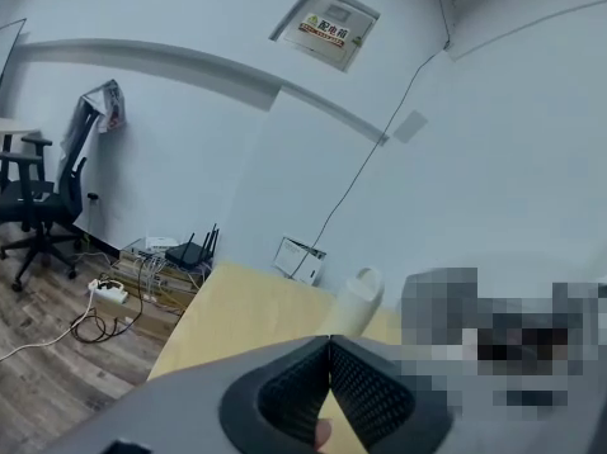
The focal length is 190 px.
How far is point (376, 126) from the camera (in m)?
0.94
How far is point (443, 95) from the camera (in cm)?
75.3
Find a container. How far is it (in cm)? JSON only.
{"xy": [360, 299], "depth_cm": 24.0}
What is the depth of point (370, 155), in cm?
103.2
